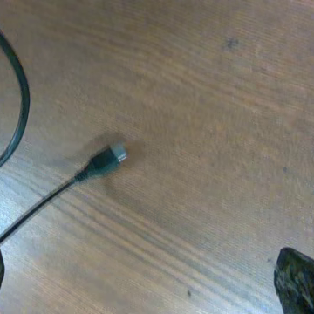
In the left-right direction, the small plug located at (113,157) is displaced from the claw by 3 centimeters to the left.
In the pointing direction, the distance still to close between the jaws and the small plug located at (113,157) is 18 centimeters.
